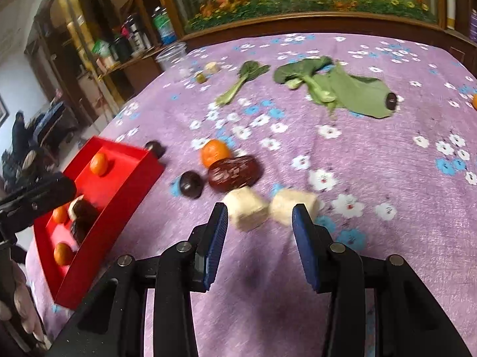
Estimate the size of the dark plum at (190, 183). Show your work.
Real span: about 2.8 cm
Edge pixels: (185, 197), (195, 171)
Span in the image = sqrt((195 - 185)^2 + (197 - 171)^2) = 28 px
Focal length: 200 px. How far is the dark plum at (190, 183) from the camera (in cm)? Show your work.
Depth = focal length * real span / span in the image = 200 * 2.8 / 28 = 20.0 cm
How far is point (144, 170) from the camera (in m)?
0.211
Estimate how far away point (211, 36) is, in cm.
117.7
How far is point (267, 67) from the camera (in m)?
0.380
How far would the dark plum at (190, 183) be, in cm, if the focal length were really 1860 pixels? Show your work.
Depth = focal length * real span / span in the image = 1860 * 2.8 / 28 = 186.0 cm
